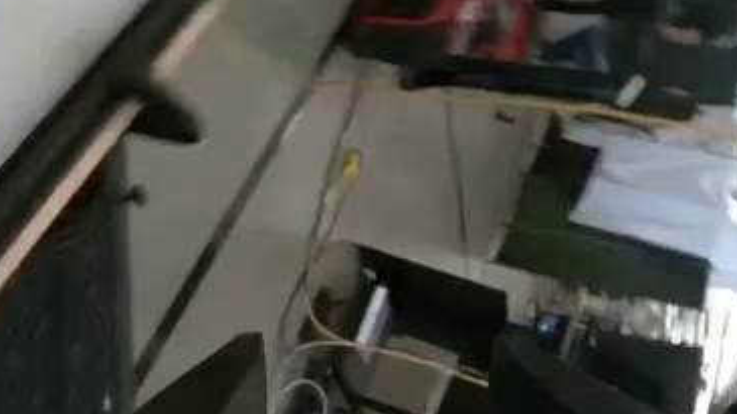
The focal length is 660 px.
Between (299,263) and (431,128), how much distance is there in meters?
1.41

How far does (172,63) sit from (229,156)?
165.7cm

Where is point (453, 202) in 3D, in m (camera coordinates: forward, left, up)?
(4.391, -0.554, 0.019)

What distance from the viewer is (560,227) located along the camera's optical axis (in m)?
5.38

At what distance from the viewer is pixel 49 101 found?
1.071 ft

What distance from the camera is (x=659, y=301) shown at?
4840 millimetres

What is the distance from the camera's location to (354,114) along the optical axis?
2.73m

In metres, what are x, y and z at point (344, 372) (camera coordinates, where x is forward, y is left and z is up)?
(3.029, 0.117, -0.784)

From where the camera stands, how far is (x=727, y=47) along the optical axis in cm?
428.5

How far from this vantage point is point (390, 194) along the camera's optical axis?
3319mm

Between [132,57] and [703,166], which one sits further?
[703,166]

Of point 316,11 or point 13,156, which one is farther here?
point 316,11

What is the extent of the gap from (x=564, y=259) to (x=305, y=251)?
3.17 meters

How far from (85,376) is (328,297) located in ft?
7.12

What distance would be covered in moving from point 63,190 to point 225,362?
0.27m

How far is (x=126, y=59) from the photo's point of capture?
0.35 m

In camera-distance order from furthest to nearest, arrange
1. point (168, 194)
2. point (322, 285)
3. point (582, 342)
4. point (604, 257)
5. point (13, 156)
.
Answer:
point (604, 257)
point (582, 342)
point (322, 285)
point (168, 194)
point (13, 156)

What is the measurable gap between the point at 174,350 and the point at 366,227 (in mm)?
1359

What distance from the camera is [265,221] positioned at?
227.2 centimetres

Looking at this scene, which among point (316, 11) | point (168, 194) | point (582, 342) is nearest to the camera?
point (168, 194)

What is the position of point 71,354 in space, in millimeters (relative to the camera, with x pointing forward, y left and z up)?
(698, 334, -165)

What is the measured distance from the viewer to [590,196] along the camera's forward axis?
5.40 meters

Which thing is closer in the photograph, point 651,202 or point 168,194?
point 168,194
